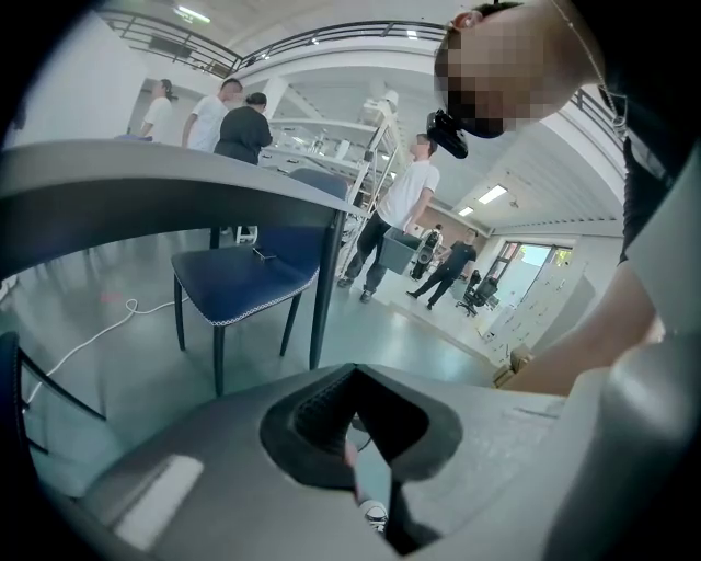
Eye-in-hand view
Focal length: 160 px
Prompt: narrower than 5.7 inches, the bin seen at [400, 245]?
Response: No.

